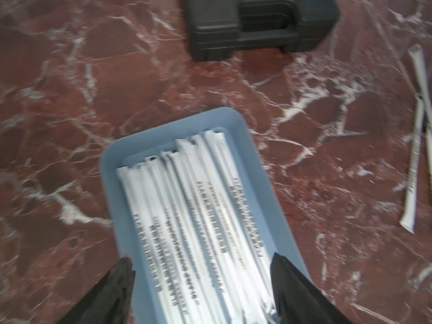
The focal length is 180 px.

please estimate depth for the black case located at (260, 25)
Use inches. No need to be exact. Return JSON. {"answer_in": 12}
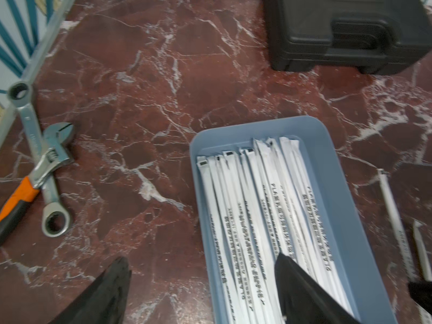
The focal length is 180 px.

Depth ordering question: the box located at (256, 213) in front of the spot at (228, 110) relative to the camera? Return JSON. {"answer": true}
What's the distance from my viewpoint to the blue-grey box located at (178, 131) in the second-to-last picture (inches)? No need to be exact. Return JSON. {"answer_in": 10}
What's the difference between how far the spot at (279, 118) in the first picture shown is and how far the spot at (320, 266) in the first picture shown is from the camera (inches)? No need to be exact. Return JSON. {"answer_in": 2}
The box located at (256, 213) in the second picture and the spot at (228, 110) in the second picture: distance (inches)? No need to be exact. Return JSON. {"answer_in": 6}
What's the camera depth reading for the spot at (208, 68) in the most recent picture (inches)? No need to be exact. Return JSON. {"answer_in": 12}
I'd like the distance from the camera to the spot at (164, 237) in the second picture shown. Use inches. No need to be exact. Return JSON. {"answer_in": 9}
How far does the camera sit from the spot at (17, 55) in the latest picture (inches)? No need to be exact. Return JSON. {"answer_in": 12}
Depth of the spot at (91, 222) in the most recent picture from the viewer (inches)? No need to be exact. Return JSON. {"answer_in": 9}
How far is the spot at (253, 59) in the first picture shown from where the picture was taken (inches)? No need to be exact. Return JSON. {"answer_in": 13}
